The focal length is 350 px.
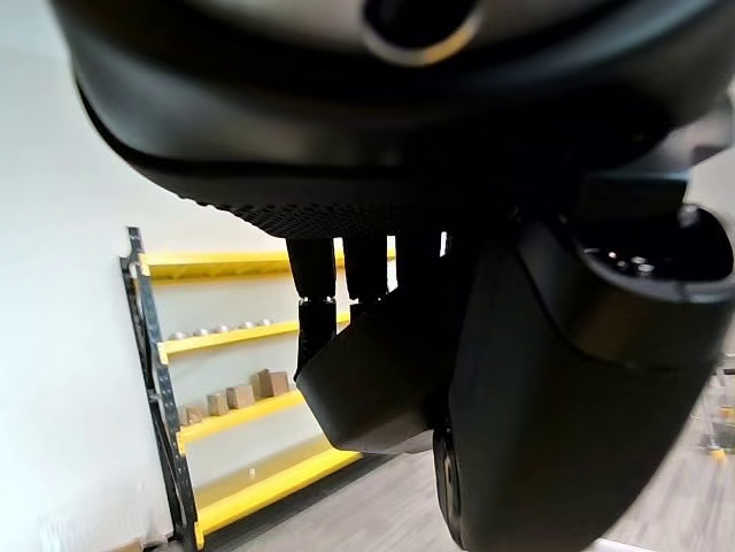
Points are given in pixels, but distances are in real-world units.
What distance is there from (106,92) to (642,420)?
0.10m

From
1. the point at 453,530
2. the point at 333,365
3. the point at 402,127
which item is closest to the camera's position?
the point at 402,127

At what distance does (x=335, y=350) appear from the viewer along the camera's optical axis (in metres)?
0.10

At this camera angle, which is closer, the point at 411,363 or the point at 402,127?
the point at 402,127

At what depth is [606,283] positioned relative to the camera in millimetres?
48

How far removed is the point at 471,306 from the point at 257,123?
0.05 metres

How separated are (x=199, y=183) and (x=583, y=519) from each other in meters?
0.09

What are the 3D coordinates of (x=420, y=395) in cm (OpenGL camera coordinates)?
(1.0, -2.7, -9.0)

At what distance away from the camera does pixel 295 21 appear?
0.05m

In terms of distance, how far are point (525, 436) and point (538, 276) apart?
2.6 centimetres

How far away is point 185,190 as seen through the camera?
0.211 ft

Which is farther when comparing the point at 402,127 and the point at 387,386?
the point at 387,386

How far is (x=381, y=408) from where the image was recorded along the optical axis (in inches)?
3.74

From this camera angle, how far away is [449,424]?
7.5 cm

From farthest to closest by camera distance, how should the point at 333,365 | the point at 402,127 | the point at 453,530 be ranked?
1. the point at 333,365
2. the point at 453,530
3. the point at 402,127

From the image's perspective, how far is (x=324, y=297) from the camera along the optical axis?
131mm

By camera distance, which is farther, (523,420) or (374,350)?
(374,350)

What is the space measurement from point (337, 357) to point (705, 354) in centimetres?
8.1

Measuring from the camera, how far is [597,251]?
0.05 metres

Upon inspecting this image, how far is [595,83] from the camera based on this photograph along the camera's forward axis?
0.04m

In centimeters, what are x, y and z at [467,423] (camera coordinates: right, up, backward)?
(1.6, -2.6, -6.7)

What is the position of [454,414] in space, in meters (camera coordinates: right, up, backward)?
(0.015, -0.026, -0.073)
